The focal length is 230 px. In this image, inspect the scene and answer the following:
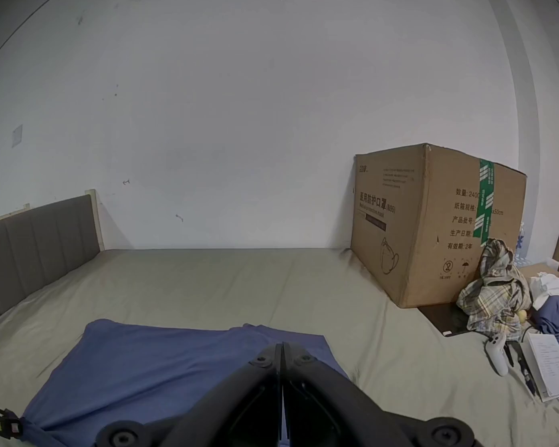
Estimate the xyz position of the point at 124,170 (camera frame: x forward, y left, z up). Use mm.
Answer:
(1096, 885, 321)

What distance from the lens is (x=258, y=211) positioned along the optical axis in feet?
3.807

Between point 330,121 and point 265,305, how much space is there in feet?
2.998

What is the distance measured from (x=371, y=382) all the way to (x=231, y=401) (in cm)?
43.7

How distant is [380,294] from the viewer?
693mm

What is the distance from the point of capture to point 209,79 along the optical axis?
1006 millimetres

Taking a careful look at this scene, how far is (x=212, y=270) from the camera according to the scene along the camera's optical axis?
34.81 inches

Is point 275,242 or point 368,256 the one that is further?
point 275,242

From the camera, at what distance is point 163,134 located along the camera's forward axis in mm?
1064

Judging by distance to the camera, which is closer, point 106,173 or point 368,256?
point 368,256

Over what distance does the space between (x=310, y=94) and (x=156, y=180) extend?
35.90 inches

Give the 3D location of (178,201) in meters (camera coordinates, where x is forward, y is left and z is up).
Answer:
(1.142, 0.540, 0.126)

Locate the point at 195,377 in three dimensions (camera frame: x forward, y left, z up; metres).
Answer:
(0.366, 0.173, -0.305)

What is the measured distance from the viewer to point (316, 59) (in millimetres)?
984

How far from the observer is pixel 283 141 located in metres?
1.087

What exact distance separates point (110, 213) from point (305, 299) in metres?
1.243

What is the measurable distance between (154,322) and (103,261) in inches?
28.83

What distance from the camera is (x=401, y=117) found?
3.426 ft

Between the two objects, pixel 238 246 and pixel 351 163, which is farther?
pixel 238 246

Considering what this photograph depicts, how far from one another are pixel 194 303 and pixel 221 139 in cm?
79.7

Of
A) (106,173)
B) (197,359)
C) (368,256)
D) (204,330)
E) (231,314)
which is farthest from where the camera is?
(106,173)

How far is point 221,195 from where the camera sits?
3.744 feet

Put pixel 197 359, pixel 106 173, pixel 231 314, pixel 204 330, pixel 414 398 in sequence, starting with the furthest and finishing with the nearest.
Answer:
pixel 106 173 > pixel 231 314 > pixel 204 330 > pixel 197 359 > pixel 414 398
